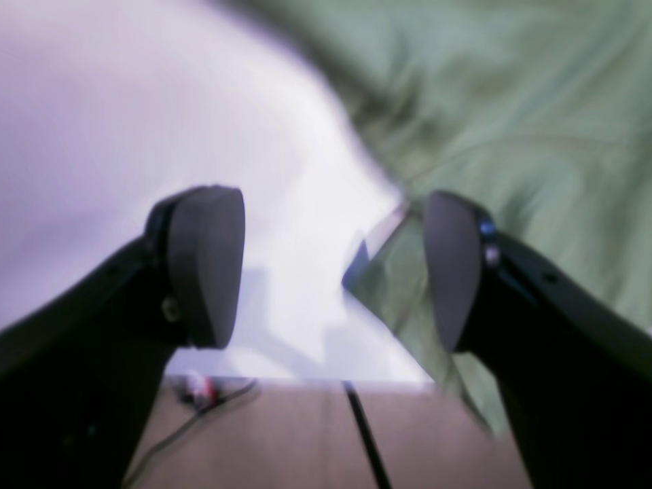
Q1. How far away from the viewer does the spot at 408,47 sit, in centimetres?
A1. 20.8

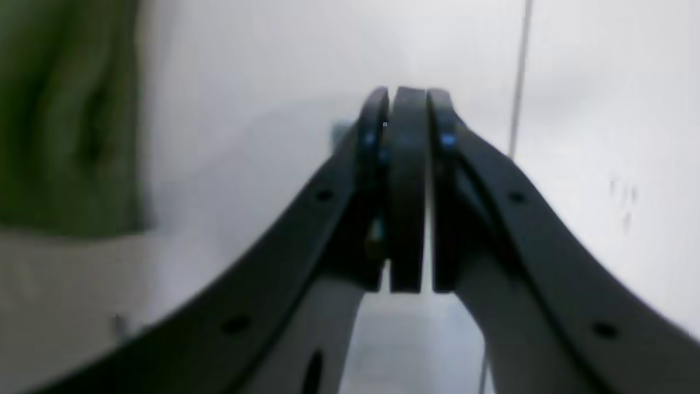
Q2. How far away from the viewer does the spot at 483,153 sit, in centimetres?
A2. 8.9

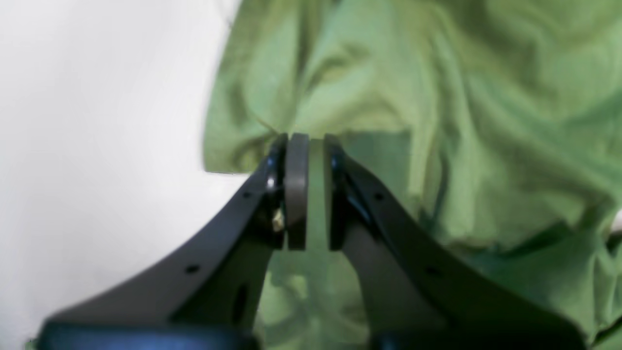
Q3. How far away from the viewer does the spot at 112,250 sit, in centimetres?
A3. 21.5

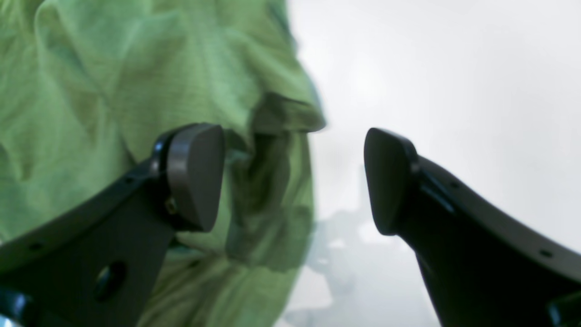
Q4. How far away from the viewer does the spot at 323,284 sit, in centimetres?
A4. 21.1

